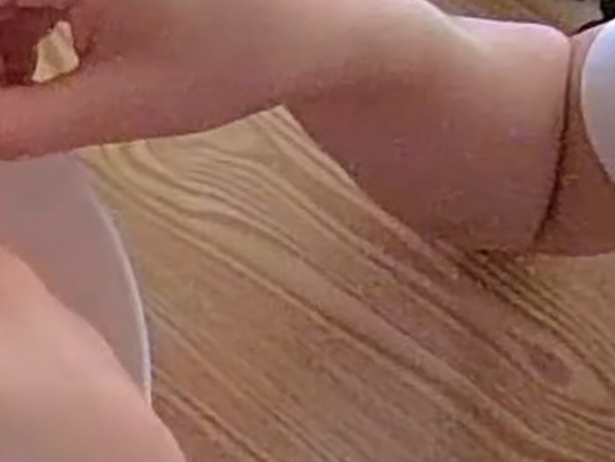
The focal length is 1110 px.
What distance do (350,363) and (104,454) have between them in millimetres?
255

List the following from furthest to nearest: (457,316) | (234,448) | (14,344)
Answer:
(457,316) → (234,448) → (14,344)

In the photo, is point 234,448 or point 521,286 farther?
point 521,286

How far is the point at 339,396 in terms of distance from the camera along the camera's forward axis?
1.573 feet

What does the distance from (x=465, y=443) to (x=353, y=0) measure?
0.780 ft

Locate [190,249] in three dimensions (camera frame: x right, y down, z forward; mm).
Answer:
(-52, 8, 496)

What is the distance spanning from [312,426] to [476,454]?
0.228ft

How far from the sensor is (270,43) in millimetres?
289

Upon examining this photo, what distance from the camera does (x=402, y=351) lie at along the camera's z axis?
494 millimetres

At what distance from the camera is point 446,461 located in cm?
47.9

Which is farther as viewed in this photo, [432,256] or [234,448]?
[432,256]

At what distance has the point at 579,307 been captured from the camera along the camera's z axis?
0.516 meters

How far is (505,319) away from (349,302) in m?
0.070

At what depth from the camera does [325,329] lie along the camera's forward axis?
1.613ft

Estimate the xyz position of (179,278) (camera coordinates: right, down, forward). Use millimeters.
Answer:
(-57, 21, 489)

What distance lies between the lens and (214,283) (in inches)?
19.38

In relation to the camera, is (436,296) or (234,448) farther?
(436,296)

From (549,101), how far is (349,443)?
161 millimetres

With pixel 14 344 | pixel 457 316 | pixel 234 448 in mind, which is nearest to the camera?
pixel 14 344

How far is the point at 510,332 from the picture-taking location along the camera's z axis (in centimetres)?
50.8

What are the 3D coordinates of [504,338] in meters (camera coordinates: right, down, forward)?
(0.085, 0.047, 0.505)

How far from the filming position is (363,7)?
1.020 ft
